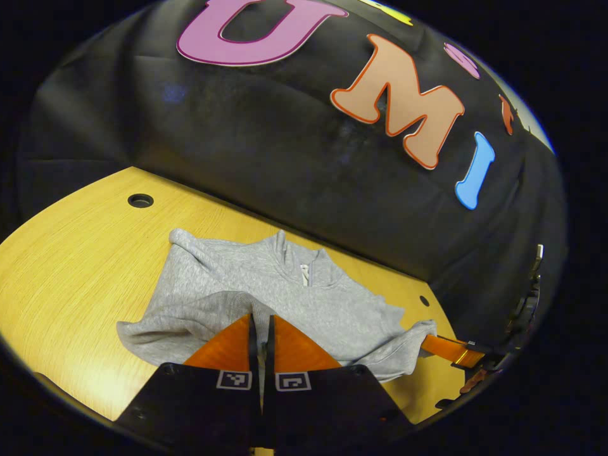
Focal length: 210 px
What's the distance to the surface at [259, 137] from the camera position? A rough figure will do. 14 inches.
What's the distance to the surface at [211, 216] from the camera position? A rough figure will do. 14 inches.
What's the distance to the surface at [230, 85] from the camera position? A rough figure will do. 11 inches.
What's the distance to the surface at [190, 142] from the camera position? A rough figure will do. 13 inches.
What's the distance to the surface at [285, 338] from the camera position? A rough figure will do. 4 inches.
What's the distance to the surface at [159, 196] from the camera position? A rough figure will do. 13 inches.
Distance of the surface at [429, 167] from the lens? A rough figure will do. 16 inches.
